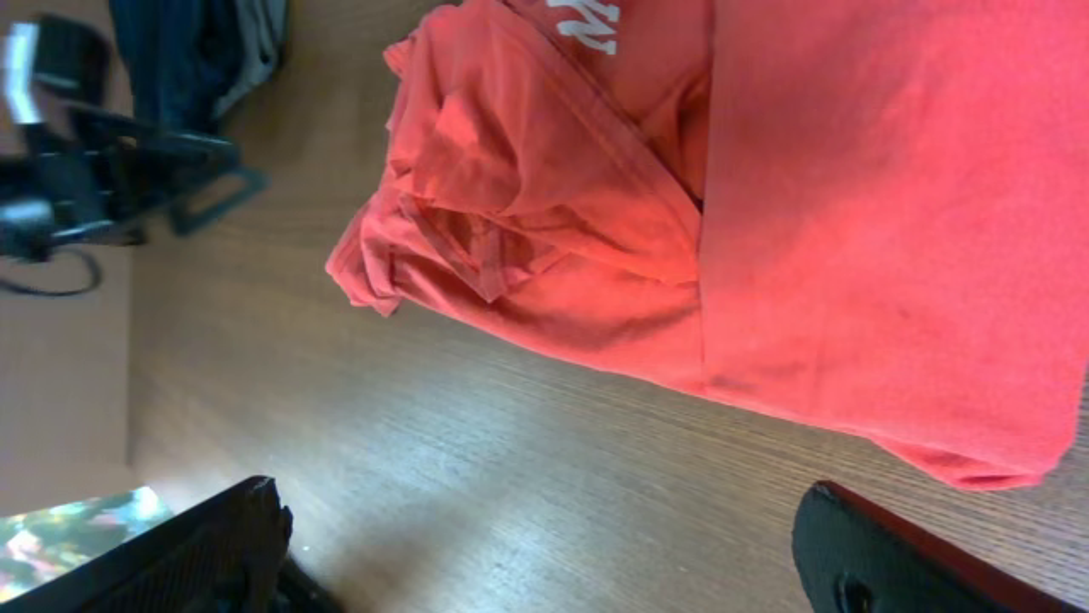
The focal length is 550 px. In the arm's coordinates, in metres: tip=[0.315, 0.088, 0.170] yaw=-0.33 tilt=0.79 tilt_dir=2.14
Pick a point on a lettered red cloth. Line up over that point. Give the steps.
Lettered red cloth: pixel (860, 303)
Spot straight below the gripper: (790, 400)
Error right in the picture ≈ 0.025 m
Error up in the picture ≈ 0.038 m
Picture right, in the arm's axes = (cos(yaw), sin(yaw)) = (cos(-0.33), sin(-0.33)) = (0.946, -0.324)
Picture up, in the arm's axes = (-sin(yaw), cos(yaw)) = (0.324, 0.946)
Move = error right × picture right + error up × picture up = 0.025 × (0.946, -0.324) + 0.038 × (0.324, 0.946) = (0.036, 0.028) m
Goal = tip + move = (0.315, 0.088) + (0.036, 0.028) = (0.351, 0.116) m
Distance to move = √(0.036² + 0.028²) = 0.046 m
Already lined up (within 0.02 m)? 0.046 ≥ 0.02, so no
